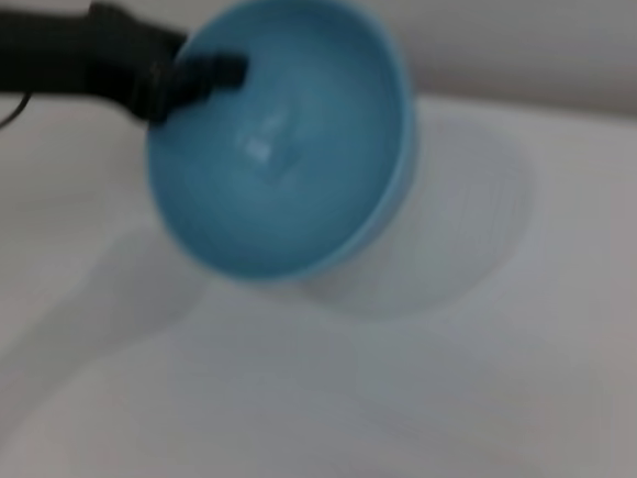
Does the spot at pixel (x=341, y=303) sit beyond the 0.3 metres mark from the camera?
Yes
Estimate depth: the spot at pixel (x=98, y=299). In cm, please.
Along the camera's viewing axis, the spot at pixel (x=98, y=299) is 45.6 centimetres out.
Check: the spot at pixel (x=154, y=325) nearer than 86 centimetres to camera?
Yes
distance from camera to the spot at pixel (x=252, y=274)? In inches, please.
Measured from the camera, the spot at pixel (x=252, y=274) is 12.9 inches away.
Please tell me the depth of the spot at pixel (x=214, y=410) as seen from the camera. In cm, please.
The distance between the lens and the spot at pixel (x=214, y=410) is 37.0 centimetres.
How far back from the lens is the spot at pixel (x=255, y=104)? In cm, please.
The z-distance from the camera to the spot at pixel (x=255, y=104) is 35.7 centimetres.
